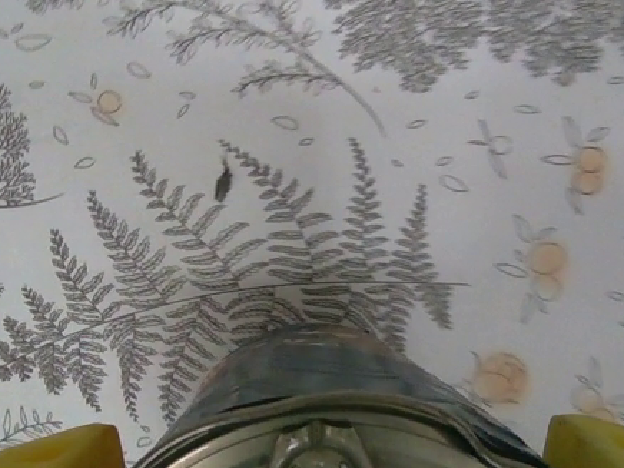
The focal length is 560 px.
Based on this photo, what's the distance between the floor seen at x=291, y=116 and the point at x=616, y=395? 0.148 m.
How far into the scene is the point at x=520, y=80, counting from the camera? 0.188 m.
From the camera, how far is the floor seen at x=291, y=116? 0.188 m.
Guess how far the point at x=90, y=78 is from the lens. 0.187 m.
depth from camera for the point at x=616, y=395 0.189 m.
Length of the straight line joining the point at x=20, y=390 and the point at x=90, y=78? 0.107 m.
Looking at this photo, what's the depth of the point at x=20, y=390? 0.187 m.
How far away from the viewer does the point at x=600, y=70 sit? 0.189 m.
